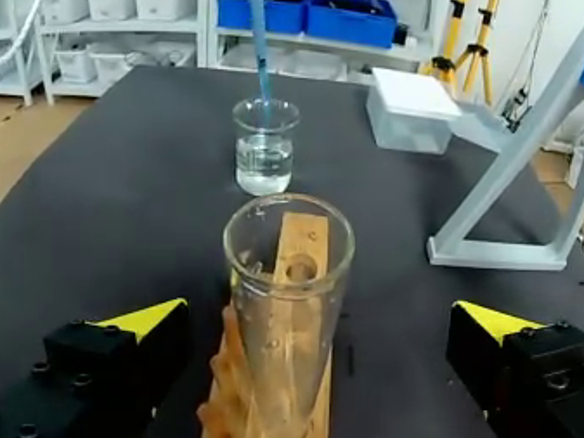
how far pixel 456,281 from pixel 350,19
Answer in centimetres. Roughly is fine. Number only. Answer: 149
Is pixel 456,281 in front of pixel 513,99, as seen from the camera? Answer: Yes
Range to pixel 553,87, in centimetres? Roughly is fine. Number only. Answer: 20
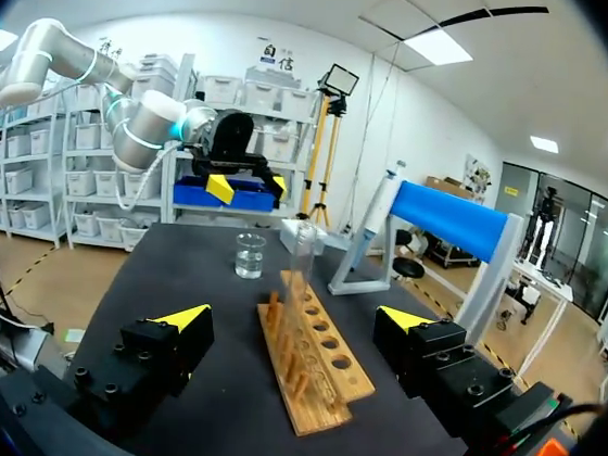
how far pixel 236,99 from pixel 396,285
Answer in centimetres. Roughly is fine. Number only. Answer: 177
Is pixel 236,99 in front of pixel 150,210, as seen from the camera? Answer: Yes
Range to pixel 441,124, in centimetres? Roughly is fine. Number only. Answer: 292
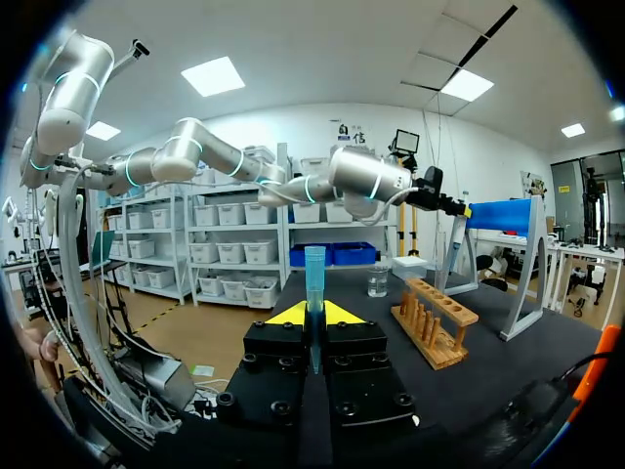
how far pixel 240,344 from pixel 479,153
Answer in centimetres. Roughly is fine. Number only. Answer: 412
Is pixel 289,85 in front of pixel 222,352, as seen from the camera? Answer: No
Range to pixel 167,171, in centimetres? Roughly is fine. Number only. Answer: 44
